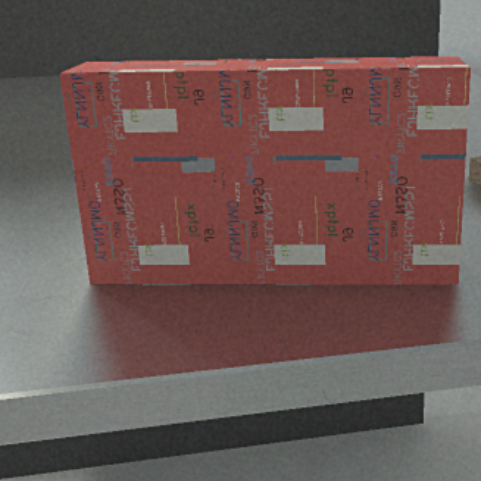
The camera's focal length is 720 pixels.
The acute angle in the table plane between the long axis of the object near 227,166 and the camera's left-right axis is 8°.
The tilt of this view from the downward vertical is 68°.
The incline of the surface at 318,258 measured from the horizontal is 90°.
